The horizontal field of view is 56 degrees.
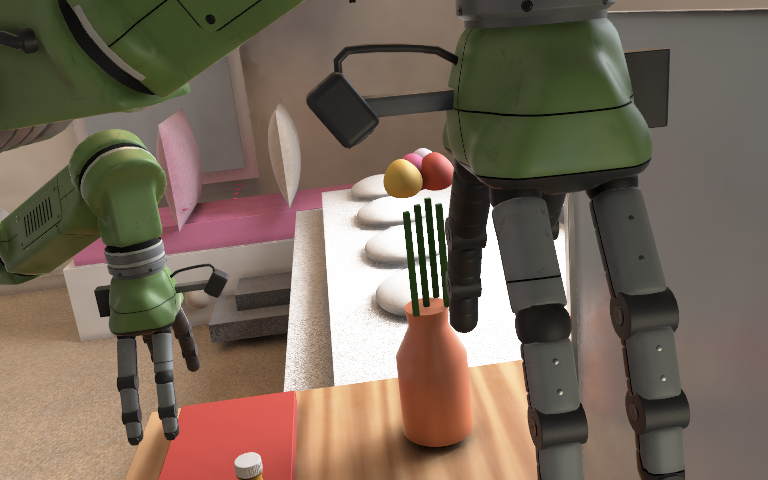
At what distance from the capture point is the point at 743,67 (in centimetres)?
46.4

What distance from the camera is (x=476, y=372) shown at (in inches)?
52.60

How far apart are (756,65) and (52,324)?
3977mm

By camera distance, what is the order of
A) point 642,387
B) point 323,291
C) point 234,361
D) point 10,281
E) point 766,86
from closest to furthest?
point 642,387
point 766,86
point 10,281
point 323,291
point 234,361

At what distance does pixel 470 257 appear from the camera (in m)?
0.362

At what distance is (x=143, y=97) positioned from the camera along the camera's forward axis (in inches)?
12.98

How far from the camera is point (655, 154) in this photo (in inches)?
23.78

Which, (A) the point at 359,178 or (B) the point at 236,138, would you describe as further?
(A) the point at 359,178

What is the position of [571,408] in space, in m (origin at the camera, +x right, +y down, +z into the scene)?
(0.063, 0.057, 0.243)

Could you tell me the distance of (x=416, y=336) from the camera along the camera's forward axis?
108.4 cm

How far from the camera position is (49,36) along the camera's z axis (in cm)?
30.7

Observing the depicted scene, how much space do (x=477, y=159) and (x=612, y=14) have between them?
1.524 feet

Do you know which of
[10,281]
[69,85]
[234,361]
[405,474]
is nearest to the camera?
[69,85]

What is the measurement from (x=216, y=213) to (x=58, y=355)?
1.004m

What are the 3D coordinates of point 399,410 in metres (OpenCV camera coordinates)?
(0.027, 0.292, 1.238)

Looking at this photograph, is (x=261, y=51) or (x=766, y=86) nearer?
(x=766, y=86)

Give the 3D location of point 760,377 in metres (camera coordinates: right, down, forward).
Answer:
(0.255, 0.093, 0.490)

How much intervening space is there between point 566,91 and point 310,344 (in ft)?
5.905

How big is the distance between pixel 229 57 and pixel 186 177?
36.70 inches

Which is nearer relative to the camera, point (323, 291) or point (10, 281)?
point (10, 281)

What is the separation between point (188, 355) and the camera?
2.858 feet

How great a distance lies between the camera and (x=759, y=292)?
18.84 inches

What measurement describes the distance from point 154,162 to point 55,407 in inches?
102.95
